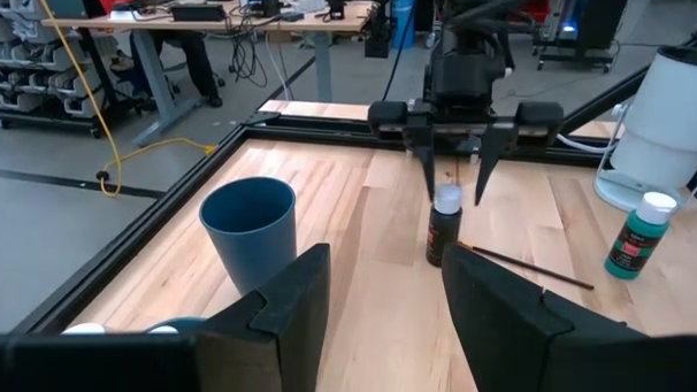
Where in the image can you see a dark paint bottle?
[444,238]

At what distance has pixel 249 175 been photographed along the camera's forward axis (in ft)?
1.994

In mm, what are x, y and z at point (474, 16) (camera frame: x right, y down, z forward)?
(114, -162, 333)

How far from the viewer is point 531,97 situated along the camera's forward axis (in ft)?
9.637

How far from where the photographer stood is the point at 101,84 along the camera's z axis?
2607 millimetres

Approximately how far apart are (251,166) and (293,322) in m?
0.589

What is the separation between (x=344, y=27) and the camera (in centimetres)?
175.9

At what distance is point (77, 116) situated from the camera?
8.424ft

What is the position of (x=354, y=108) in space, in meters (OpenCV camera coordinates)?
(0.014, -0.184, 0.787)

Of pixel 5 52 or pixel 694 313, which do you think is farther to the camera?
pixel 5 52

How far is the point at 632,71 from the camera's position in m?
3.212

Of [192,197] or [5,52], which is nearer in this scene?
[192,197]

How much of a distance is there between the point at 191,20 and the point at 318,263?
2.254 m

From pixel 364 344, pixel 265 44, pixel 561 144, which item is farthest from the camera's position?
pixel 265 44

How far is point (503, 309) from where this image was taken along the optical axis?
0.228 feet

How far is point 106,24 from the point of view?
2014mm

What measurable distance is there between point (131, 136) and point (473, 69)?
2.848m

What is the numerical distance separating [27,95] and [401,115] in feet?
10.631
